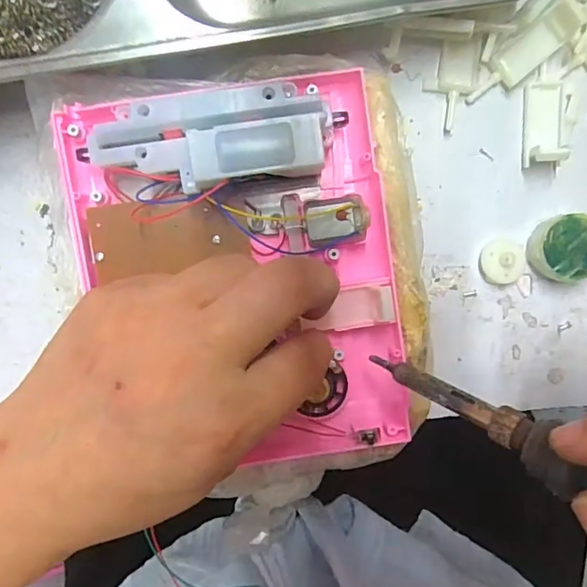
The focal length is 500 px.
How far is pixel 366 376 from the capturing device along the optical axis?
0.234 meters

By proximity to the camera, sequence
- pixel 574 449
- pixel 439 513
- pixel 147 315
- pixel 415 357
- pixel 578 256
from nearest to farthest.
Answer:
pixel 574 449 → pixel 147 315 → pixel 415 357 → pixel 578 256 → pixel 439 513

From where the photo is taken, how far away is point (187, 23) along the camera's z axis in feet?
0.681

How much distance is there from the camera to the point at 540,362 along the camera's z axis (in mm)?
264

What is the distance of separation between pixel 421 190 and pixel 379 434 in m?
0.124

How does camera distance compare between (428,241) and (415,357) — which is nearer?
(415,357)

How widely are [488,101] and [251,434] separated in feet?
0.667

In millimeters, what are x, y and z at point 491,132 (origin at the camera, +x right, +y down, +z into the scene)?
(101, -82, 253)

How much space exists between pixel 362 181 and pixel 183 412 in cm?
13.0

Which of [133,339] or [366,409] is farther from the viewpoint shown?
[366,409]

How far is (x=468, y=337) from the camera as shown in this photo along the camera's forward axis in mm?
263

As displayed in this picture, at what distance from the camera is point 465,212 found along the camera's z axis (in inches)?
10.15

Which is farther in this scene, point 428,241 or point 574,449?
point 428,241

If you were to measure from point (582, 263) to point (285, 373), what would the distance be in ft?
0.556

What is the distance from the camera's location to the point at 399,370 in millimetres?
195

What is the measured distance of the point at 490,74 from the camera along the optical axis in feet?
0.812

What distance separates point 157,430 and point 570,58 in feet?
0.847

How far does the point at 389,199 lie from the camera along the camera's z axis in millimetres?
214

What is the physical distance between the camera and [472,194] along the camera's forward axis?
0.257m

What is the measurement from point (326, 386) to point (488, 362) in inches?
3.87

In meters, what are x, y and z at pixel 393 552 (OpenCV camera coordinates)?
(0.058, 0.149, 0.286)

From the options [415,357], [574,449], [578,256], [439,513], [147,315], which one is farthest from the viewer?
[439,513]

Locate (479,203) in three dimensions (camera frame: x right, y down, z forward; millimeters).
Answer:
(96, -46, 257)
